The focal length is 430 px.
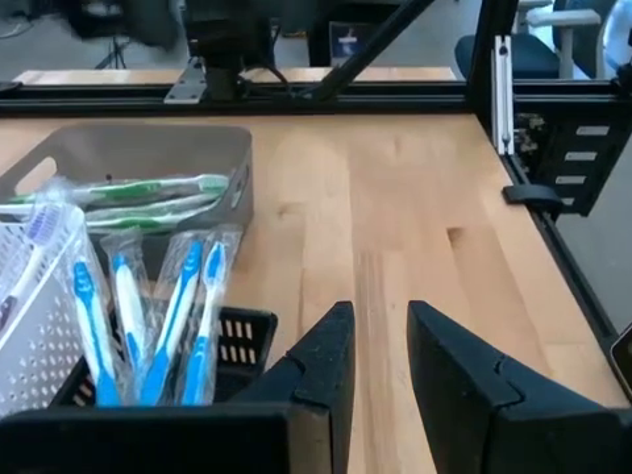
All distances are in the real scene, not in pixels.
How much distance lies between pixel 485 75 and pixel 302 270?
1.254ft

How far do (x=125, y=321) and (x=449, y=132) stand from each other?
45.8cm

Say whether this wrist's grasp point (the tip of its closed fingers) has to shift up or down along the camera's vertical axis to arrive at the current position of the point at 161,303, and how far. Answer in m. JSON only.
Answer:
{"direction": "down", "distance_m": 0.024}

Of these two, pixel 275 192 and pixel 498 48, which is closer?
pixel 275 192

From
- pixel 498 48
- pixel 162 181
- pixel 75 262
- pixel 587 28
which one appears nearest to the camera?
pixel 75 262

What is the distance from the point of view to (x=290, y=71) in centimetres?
70.1

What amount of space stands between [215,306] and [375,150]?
1.075 ft

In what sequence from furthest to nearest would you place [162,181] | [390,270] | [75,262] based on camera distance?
[162,181], [390,270], [75,262]

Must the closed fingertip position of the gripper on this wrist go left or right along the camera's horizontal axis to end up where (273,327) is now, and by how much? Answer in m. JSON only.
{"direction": "left", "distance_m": 0.043}

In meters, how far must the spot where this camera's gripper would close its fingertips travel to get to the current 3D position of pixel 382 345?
0.22

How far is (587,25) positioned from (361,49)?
1.53 meters

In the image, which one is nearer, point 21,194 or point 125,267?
point 125,267

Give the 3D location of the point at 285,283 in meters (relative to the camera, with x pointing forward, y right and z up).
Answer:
(0.373, -0.026, -0.041)

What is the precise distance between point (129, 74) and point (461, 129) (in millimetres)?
540

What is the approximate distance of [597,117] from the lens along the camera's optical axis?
0.59 m

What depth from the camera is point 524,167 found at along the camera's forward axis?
64.2 centimetres

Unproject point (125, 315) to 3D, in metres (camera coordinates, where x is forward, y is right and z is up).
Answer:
(0.278, -0.122, -0.050)

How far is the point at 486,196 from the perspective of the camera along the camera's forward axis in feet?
1.49

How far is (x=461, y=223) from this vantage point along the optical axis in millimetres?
422

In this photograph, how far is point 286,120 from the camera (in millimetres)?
598

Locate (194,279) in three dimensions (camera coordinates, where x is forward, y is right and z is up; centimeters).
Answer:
(28.9, -8.1, -2.9)

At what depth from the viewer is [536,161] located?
638mm

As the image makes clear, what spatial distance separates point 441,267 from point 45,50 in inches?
156.28

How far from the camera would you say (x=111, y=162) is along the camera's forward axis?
0.46 m

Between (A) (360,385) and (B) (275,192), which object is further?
(B) (275,192)

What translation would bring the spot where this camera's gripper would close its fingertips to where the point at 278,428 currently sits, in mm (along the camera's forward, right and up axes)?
(-73, -19, 4)

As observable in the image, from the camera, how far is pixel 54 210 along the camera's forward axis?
0.936 ft
